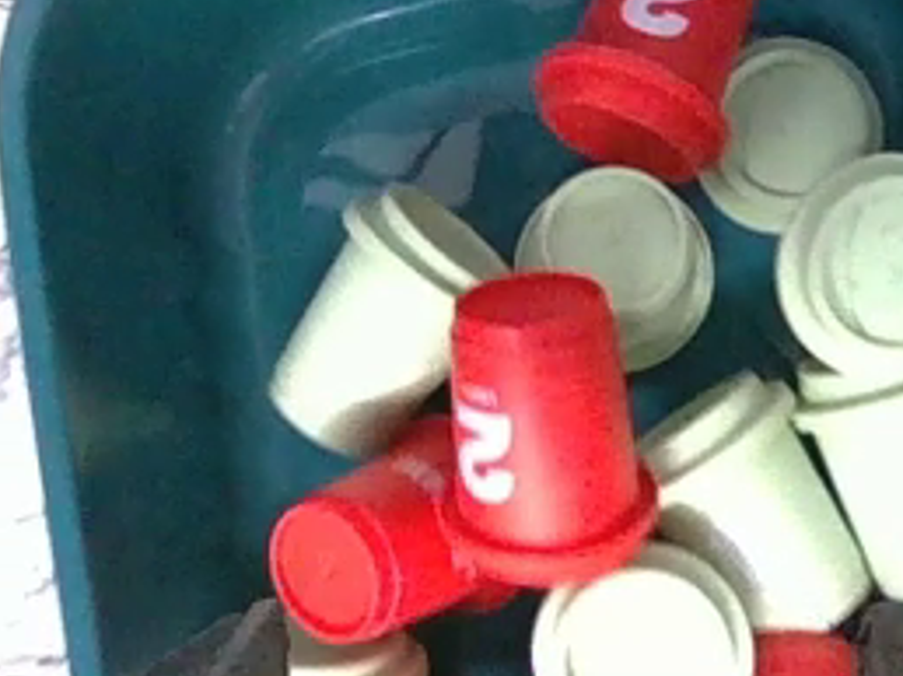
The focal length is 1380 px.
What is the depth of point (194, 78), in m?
0.243
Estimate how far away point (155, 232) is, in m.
0.236
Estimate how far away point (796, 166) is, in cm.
25.5
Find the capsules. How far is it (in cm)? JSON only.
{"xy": [516, 425], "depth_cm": 20.8}
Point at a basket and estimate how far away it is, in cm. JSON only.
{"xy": [43, 162], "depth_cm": 21.1}
